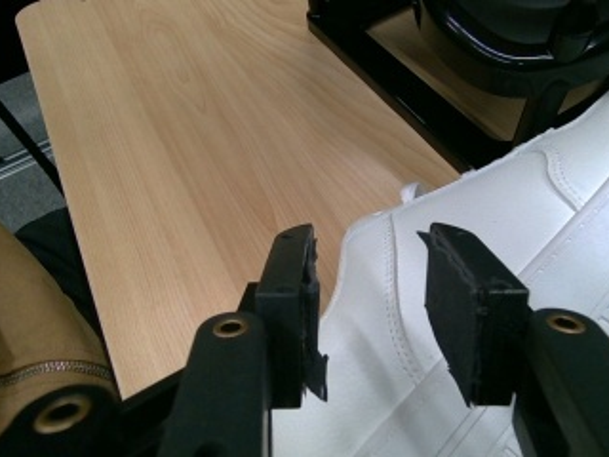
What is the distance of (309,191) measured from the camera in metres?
0.288

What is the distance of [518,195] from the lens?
0.496ft

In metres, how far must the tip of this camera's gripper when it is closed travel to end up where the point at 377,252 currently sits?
0.050

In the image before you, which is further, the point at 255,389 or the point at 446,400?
the point at 446,400

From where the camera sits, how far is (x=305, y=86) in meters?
0.348

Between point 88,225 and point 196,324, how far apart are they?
0.124 m

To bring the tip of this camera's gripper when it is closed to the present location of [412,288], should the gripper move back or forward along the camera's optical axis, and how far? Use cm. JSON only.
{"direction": "forward", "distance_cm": 3.3}

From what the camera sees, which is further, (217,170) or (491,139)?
(217,170)

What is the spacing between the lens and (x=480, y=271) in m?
0.074

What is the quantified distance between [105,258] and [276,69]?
0.209 meters

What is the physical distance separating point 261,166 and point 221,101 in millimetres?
88

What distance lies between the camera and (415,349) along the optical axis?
0.134 m

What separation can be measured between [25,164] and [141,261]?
1382 mm

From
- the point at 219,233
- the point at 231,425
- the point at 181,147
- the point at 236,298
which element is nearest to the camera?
the point at 231,425

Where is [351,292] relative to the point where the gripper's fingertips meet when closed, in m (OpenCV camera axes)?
(0.000, 0.016, 0.044)

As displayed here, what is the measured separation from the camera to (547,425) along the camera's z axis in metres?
0.062

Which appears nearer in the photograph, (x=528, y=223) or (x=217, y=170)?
(x=528, y=223)

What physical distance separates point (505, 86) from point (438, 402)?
5.56 inches

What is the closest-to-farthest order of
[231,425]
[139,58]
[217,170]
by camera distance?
[231,425] < [217,170] < [139,58]

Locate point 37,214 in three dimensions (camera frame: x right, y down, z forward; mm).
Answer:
(-784, -42, 1270)

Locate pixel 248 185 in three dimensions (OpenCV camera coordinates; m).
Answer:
(-0.040, -0.031, 0.301)

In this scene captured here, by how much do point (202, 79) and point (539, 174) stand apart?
31.2cm

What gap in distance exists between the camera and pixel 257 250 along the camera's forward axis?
26.9cm

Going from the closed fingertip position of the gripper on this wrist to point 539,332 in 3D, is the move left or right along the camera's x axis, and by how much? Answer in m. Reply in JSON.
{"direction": "right", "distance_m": 0.021}

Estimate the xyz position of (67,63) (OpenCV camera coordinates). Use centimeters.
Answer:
(-23.7, -16.6, 43.2)

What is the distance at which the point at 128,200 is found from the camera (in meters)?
0.315

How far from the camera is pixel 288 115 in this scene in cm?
33.3
